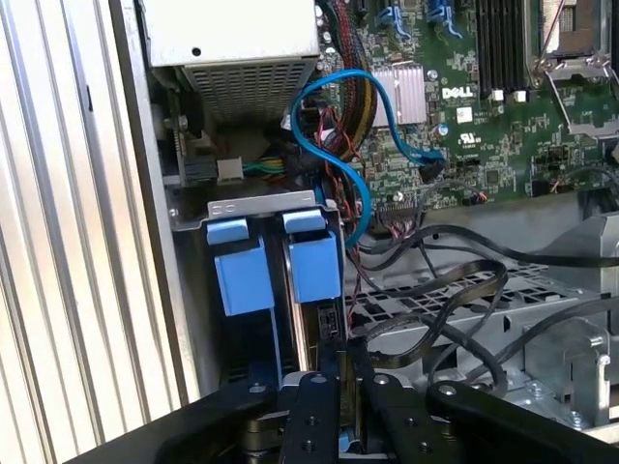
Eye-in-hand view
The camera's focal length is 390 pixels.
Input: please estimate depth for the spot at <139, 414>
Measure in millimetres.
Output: Roughly 298 millimetres
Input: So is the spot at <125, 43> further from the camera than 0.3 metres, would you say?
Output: No
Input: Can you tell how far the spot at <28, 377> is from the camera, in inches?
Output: Roughly 11.0 inches
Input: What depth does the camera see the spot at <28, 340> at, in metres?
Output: Roughly 0.277 metres
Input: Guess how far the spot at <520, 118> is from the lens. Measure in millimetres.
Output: Roughly 322 millimetres
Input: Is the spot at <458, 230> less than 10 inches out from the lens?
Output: No
